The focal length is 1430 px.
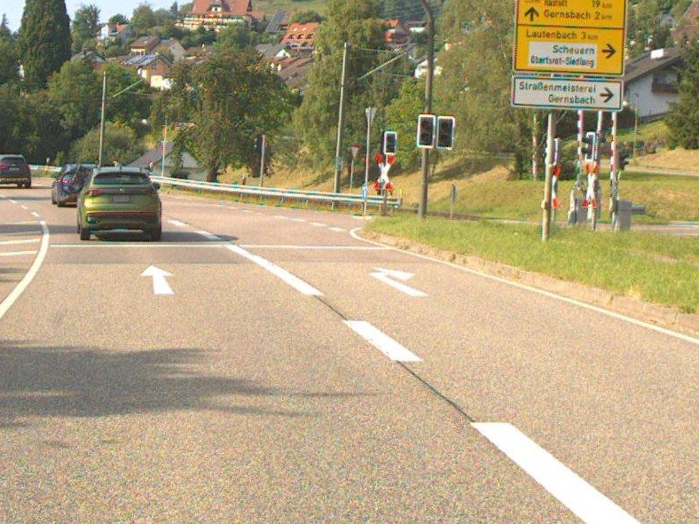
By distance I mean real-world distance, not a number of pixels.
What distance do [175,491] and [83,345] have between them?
5.78 metres

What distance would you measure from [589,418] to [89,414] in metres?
3.14

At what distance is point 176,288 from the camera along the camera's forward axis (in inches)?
702

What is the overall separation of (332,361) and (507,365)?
4.53 feet

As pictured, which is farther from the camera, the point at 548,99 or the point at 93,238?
the point at 93,238

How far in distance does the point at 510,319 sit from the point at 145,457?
317 inches

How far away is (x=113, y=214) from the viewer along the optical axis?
28.6 metres

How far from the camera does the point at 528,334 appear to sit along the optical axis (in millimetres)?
13780

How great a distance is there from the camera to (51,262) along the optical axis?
22.6 m

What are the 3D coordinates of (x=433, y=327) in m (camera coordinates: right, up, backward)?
(0.80, -0.61, -14.07)

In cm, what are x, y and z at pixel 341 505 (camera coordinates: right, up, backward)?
(-4, -104, -654)

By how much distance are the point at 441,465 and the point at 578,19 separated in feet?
65.4

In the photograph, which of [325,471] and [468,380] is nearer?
[325,471]

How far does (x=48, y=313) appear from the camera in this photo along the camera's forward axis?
47.8 feet

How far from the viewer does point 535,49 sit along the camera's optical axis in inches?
1042

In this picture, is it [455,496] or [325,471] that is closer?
[455,496]

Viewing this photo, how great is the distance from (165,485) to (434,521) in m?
1.46

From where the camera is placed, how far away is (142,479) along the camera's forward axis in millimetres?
7037

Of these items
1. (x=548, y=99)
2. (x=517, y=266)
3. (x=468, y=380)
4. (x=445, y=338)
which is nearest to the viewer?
(x=468, y=380)

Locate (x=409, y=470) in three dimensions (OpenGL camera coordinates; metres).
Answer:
(0.30, -1.01, -7.46)

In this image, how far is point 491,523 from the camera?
20.5 feet

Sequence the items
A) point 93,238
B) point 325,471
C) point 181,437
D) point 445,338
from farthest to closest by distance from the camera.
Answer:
point 93,238 > point 445,338 > point 181,437 > point 325,471

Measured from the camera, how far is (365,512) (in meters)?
6.45
